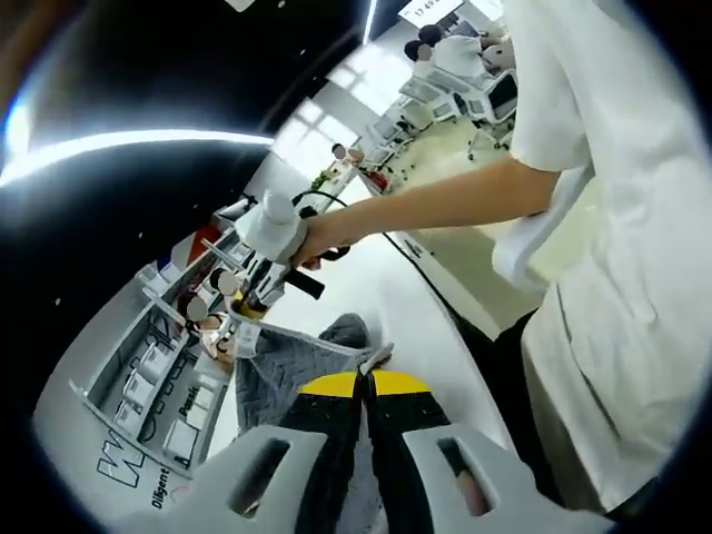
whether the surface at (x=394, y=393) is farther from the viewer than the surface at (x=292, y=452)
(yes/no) yes
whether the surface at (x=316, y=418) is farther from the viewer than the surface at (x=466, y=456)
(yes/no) yes
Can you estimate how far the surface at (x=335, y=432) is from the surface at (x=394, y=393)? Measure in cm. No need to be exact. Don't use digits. three centimetres
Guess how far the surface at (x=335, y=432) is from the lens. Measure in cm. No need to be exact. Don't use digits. six centimetres
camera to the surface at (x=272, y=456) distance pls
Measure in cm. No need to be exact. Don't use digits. five centimetres
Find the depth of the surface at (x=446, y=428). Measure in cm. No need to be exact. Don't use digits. six centimetres
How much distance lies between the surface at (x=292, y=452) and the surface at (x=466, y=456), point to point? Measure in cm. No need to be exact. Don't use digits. five centimetres
